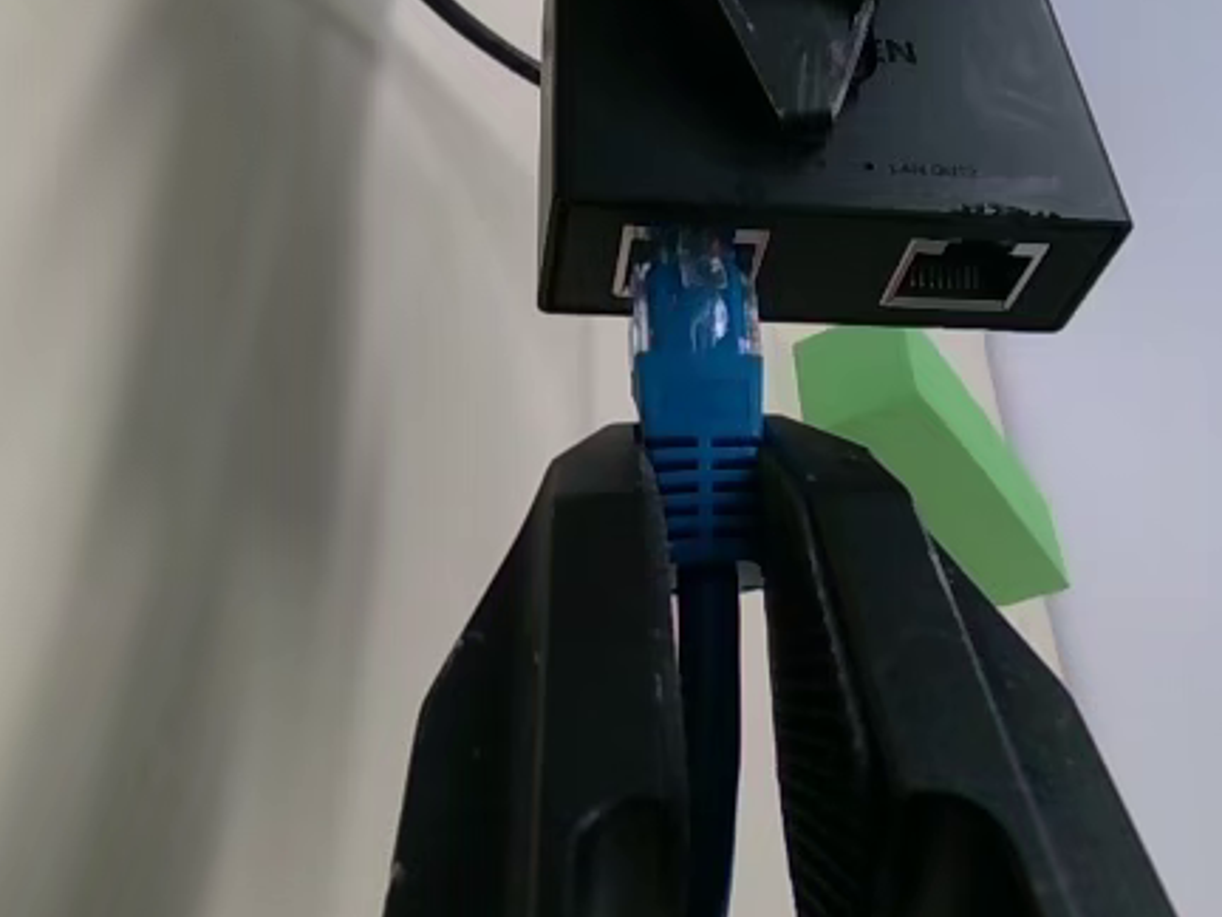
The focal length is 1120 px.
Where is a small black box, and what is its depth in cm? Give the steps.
Position in the image: (954, 202)
Opposite edges: (543, 108), (1094, 130)
Span in the image = √((1094 - 543)² + (130 - 108)²) = 551 px
True span ≈ 5.3 cm
Distance from the camera = focal length × true span / span in the image = 1120 × 5.3 / 551 = 10.8 cm
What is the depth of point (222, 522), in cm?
16.8
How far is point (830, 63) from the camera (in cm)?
10.0
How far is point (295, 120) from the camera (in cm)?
22.0
